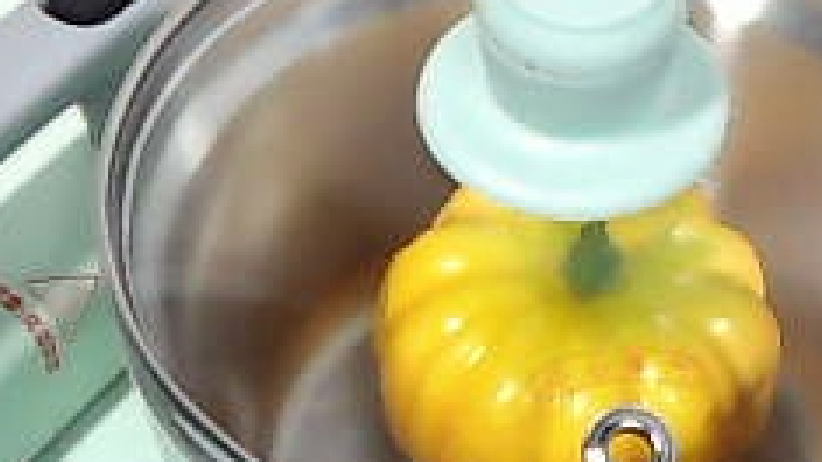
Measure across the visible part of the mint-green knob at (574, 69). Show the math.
True span: about 4.4 cm
Opposite edges: (477, 7), (713, 158)
Span in pixels = sqrt((713 - 477)^2 + (158 - 7)^2) = 280 px
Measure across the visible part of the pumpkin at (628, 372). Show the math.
True span: about 7.6 cm
Opposite edges: (379, 372), (774, 372)
Span in pixels = 774 - 379 = 395 px
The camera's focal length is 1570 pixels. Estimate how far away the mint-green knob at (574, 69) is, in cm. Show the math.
Distance from the camera = focal length * true span / span in pixels = 1570 * 4.4 / 280 = 24.7 cm
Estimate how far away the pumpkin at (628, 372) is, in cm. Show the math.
Distance from the camera = focal length * true span / span in pixels = 1570 * 7.6 / 395 = 30.2 cm
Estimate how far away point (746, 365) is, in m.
0.299
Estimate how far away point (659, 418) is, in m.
0.283
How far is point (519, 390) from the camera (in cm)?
29.1
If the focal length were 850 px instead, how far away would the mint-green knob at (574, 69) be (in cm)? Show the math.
Distance from the camera = focal length * true span / span in pixels = 850 * 4.4 / 280 = 13.4 cm
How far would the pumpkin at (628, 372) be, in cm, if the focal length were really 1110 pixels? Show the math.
Distance from the camera = focal length * true span / span in pixels = 1110 * 7.6 / 395 = 21.4 cm
